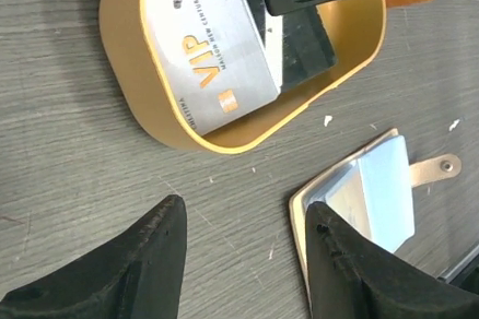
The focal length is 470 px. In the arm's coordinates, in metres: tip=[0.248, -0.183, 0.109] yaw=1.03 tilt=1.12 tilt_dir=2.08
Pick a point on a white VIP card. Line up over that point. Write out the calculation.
White VIP card: pixel (198, 14)
Where the gripper would land: (94, 191)
Offset right in the picture ≈ 0.036 m
Offset up in the picture ≈ 0.084 m
Picture right, in the arm's axes = (cos(yaw), sin(yaw)) = (cos(1.03), sin(1.03)) = (0.515, 0.857)
Picture up, in the arm's axes = (-sin(yaw), cos(yaw)) = (-0.857, 0.515)
Move = offset right × picture right + offset up × picture up = 0.036 × (0.515, 0.857) + 0.084 × (-0.857, 0.515) = (-0.053, 0.074) m
New position = tip + move = (0.248, -0.183) + (-0.053, 0.074) = (0.195, -0.109) m
Distance to move = √((-0.053)² + 0.074²) = 0.091 m
Lined up to begin with (within 0.02 m)? 0.091 ≥ 0.02, so no
